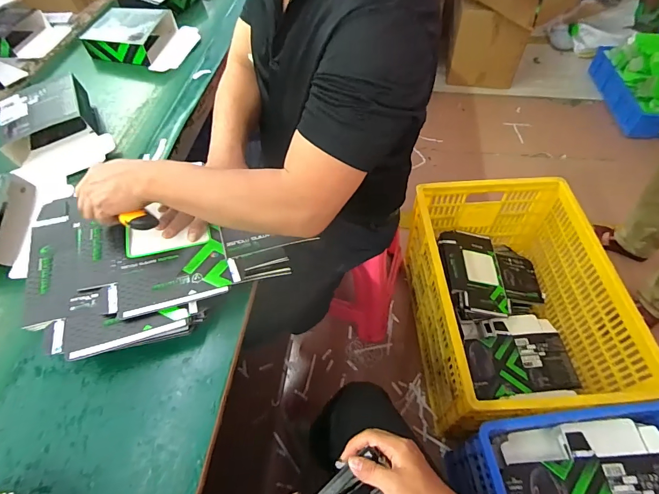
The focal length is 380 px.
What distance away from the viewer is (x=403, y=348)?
1.361 metres

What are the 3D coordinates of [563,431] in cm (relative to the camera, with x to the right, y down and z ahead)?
(53.0, 41.7, 82.8)

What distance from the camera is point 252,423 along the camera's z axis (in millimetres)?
1233

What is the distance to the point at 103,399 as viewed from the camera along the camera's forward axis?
0.540m

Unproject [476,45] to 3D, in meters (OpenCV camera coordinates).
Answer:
(0.808, -1.100, 2.021)

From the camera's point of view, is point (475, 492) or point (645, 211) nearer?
point (475, 492)

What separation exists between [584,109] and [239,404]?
237.0 centimetres

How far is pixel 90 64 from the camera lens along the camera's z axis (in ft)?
3.475

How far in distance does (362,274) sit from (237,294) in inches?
20.56

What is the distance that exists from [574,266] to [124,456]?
1.225 m

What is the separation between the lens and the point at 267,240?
657mm

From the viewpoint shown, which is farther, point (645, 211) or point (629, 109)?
point (629, 109)

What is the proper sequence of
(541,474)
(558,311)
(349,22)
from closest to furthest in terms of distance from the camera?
(349,22) → (541,474) → (558,311)

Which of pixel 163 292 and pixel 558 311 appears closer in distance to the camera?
pixel 163 292

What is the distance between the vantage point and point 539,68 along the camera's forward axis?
2.350 meters

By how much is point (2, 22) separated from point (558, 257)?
70.77 inches

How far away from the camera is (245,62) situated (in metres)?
0.749

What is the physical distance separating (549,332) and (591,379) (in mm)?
178

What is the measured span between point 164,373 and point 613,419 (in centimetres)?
93.3

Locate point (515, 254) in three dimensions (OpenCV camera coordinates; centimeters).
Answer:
(72.1, 2.8, 142.4)

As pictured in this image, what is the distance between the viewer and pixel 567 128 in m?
1.990

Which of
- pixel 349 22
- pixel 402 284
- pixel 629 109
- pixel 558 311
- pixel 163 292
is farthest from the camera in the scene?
pixel 629 109

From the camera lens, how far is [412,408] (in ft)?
4.012
